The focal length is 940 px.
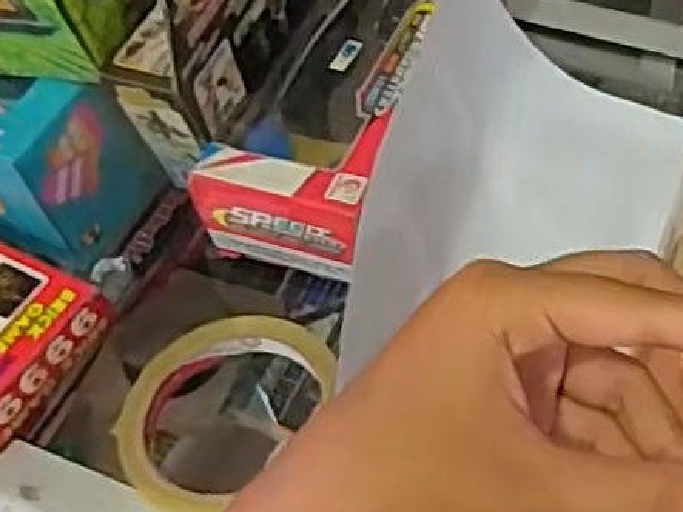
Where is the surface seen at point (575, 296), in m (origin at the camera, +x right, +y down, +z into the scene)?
(0.057, 0.010, 0.221)

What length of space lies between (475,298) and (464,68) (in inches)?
9.20

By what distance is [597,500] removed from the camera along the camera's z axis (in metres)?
0.212

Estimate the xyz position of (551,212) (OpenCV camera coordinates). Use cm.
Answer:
(10.4, -2.2, 45.7)

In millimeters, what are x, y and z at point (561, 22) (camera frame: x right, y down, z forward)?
(130, -138, 543)

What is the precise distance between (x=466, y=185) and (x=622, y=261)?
188 mm

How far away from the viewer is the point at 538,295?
22.2 centimetres

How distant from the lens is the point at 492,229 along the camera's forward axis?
43.4 centimetres

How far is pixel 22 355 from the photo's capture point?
0.442 m

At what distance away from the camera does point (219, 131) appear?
46.4 cm

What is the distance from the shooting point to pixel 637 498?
0.698ft

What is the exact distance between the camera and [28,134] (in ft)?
1.461

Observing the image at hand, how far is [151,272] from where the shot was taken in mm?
755

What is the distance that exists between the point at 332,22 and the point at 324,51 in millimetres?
20

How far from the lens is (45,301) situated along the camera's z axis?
453 millimetres
